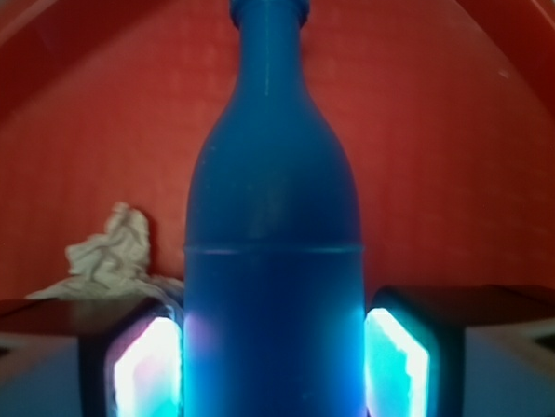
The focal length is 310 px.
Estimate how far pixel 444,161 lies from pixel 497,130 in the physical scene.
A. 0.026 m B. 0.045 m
A
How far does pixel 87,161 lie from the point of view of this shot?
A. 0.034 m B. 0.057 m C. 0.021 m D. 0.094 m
D
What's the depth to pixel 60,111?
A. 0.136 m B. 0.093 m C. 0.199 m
B
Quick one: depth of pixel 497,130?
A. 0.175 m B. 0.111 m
B
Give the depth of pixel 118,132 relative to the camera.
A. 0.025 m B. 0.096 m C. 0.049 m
B
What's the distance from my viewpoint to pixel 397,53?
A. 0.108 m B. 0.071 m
A
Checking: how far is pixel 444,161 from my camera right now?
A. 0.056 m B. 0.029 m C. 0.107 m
C
